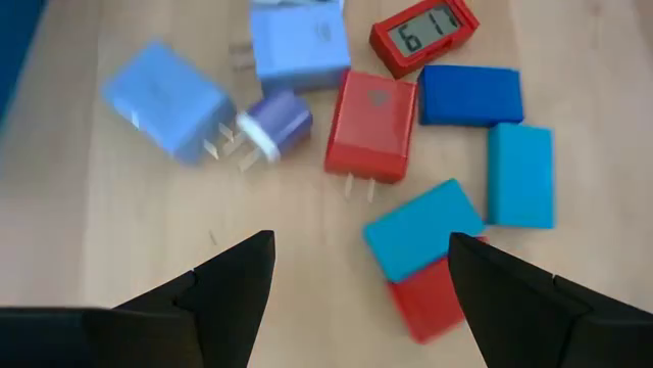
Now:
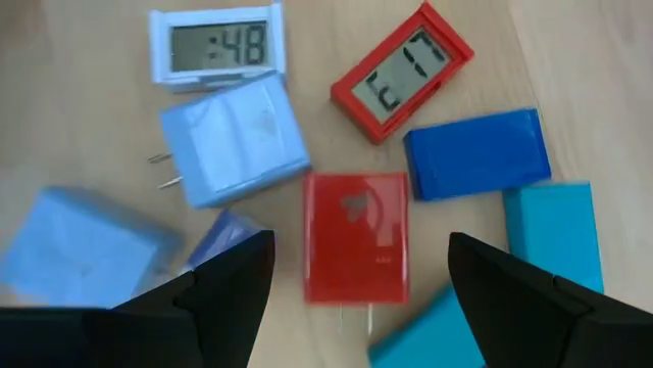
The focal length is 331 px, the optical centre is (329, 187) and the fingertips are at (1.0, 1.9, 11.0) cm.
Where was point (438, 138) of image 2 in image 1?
[445, 75]
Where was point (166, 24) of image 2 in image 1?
out of view
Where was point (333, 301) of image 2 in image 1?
[345, 169]
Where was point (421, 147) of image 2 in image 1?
[432, 80]
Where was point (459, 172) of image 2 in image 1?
[457, 101]
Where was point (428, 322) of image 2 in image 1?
[416, 203]
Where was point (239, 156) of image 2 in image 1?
[300, 51]
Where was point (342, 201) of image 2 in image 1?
[369, 92]
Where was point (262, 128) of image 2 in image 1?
[322, 35]
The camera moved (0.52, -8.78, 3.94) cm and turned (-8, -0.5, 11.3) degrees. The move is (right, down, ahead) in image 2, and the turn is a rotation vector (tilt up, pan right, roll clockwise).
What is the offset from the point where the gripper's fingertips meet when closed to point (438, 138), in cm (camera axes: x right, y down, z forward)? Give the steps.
Match in image 1: (445, 75)
Lens distortion: small
With the camera's turn undone = (445, 75) rotated by (8, 0.5, -11.3) degrees = (425, -3)
Shift in y = -3 - 138 = -141 px
Pixels from centre = -3 - 187 = -190 px
Depth = (focal length * move down - pixels from centre * move ahead) / shift = (331 * (-8.78) - (-190) * 3.94) / (-141) = (-2906.18 - (-748.6)) / (-141) = -2157.58 / (-141) = 15.3 cm
Right of the camera = (x - centre x) * depth / focal length = (438 - 329) * 15.3 / 331 = 5.0 cm
Down from the camera = (y - centre y) * depth / focal length = (138 - 187) * 15.3 / 331 = -2.3 cm
Offset = (right, down, depth) - fingertips = (5.0, -2.3, 15.3) - (1.0, 1.9, 11.0) = (4.0, -4.2, 4.3) cm
Between the fingers? no
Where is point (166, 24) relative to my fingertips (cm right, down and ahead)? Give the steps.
Match in image 1: out of view, so can't triangulate
Depth by eye ~ 16.1 cm
Right of the camera = (x - centre x) * depth / focal length = (166 - 329) * 16.1 / 331 = -7.9 cm
Down from the camera = (y - centre y) * depth / focal length = (24 - 187) * 16.1 / 331 = -7.9 cm
Offset = (right, down, depth) - fingertips = (-7.9, -7.9, 16.1) - (1.0, 1.9, 11.0) = (-8.9, -9.8, 5.1) cm
Between the fingers? no
